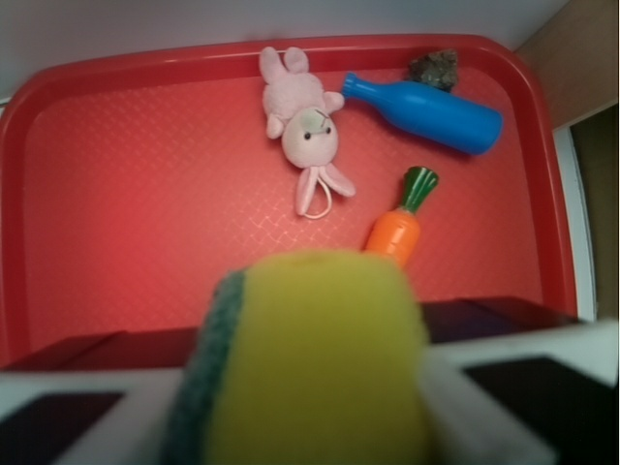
Operator: Check whether the distance from the camera to point (389,89) exceeds 98 millimetres.
Robot: yes
Operator: Point (102,307) to point (214,125), how far? Roughly is fine. Don't use digits.
Robot: one hundred forty-three millimetres
Operator: Less than 470 millimetres between the lens and point (156,243)?
Robot: yes
Operator: how far apart point (143,239) and point (124,158)
Roughly is fine. Don't use digits.
Robot: fifty-eight millimetres
Operator: Roughly how far is point (244,54) from point (389,89) in the actual scene? Roughly is fine. Don't use digits.
Robot: ninety-eight millimetres
Operator: Depth estimate for point (214,125), please. Roughly is fine. Don't use digits.
Robot: two hundred seventeen millimetres
